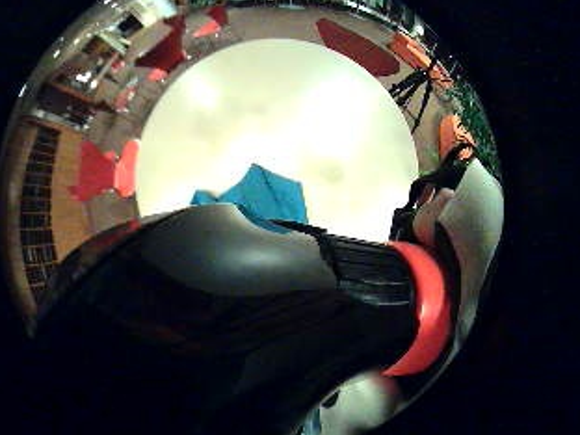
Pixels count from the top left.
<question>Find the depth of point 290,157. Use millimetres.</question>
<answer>About 326 mm from the camera.</answer>
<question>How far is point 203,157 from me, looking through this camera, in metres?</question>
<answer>That's 0.329 m.</answer>
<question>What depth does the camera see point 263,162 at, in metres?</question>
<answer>It's 0.330 m away.</answer>
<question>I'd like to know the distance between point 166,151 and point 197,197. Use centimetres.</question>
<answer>That's roughly 22.9 cm.</answer>
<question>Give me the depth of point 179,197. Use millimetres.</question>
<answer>328 mm or so.</answer>
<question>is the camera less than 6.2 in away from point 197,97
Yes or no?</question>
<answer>no</answer>
